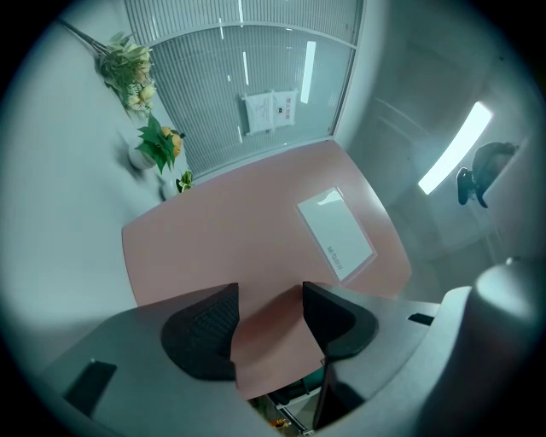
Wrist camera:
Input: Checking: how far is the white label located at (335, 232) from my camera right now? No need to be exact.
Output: 0.10 m.
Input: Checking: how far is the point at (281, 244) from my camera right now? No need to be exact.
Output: 0.10 m.
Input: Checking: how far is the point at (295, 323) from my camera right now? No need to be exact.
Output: 0.08 m.
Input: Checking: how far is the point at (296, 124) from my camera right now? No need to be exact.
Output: 1.12 m.
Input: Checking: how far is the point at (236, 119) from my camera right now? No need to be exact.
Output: 0.86 m.
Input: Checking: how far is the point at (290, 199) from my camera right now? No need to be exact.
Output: 0.11 m.
